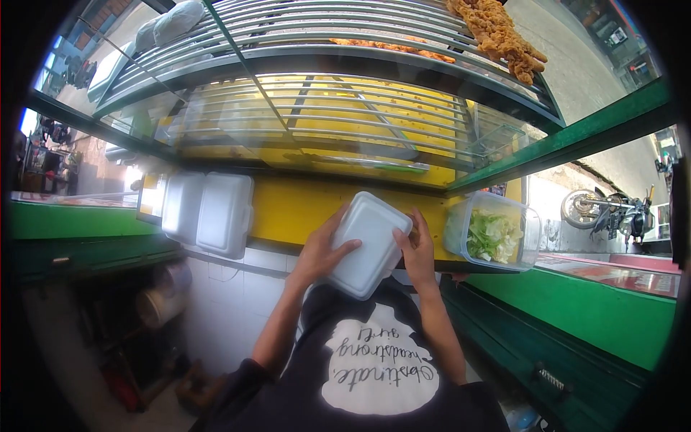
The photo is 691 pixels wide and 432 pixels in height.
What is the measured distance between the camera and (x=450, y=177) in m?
0.433

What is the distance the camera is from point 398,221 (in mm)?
404

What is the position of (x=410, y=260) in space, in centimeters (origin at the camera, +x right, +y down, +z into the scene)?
(10.3, 8.1, 36.3)

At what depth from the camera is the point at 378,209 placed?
0.407m

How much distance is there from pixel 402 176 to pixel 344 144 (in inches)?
5.31

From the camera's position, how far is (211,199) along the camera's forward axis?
1.381ft

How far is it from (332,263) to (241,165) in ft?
0.946

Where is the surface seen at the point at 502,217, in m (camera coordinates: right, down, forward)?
(0.361, 0.012, 0.435)

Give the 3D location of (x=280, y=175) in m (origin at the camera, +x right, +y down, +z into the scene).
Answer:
(-0.148, -0.079, 0.454)

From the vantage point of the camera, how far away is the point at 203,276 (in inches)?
48.18

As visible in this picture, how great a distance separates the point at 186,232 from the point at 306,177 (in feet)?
1.027

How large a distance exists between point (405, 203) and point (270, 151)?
1.020ft

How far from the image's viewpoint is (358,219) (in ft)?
1.316

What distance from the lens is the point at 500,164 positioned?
0.238 metres

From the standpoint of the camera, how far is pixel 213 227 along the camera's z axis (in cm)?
41.8

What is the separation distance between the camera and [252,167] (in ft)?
1.448
